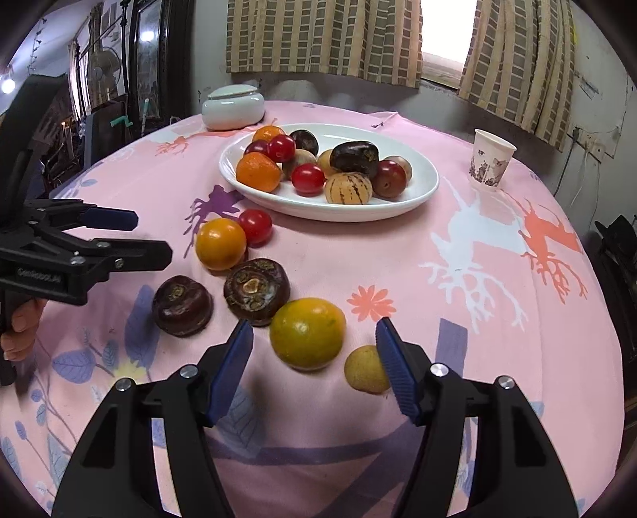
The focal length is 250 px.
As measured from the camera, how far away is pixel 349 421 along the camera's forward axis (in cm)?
10.7

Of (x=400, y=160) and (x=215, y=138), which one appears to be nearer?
(x=400, y=160)

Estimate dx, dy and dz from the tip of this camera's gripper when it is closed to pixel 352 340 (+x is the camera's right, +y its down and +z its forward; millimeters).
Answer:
(21, 12, 12)

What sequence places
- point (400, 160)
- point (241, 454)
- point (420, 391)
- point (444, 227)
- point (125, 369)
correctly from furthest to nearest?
point (400, 160) > point (444, 227) > point (125, 369) > point (241, 454) > point (420, 391)

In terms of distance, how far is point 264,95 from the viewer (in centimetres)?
101.8

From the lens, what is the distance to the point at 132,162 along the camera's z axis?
1.050 feet

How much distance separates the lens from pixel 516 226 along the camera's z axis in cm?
22.7

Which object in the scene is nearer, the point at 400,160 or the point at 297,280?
the point at 297,280

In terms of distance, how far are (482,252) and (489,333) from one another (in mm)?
93

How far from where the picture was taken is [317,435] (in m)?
0.102

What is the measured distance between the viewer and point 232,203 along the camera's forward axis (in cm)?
23.2

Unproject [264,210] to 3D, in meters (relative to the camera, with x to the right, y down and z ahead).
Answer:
(-0.048, -0.048, 0.226)

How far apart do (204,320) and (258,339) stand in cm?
3.6

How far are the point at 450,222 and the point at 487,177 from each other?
153 mm

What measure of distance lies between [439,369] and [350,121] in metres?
0.504

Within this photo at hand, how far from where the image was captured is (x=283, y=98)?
0.999 m

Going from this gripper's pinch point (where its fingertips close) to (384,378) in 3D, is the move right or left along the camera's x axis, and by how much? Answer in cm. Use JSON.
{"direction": "right", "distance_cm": 3.3}

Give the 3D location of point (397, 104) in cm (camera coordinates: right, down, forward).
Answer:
(33.6, -63.8, 81.8)

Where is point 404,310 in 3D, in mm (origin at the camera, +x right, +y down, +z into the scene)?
(60, 34, 156)

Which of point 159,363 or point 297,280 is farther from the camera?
point 297,280

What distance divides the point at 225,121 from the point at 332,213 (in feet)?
1.241

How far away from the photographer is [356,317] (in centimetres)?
15.3

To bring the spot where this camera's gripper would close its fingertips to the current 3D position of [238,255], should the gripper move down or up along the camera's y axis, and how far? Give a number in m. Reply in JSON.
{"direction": "up", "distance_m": 0.040}

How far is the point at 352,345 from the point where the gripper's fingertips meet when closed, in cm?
2.7

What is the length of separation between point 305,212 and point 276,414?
0.143 metres

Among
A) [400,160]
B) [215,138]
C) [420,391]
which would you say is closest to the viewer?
[420,391]

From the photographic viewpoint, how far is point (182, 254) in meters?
0.184
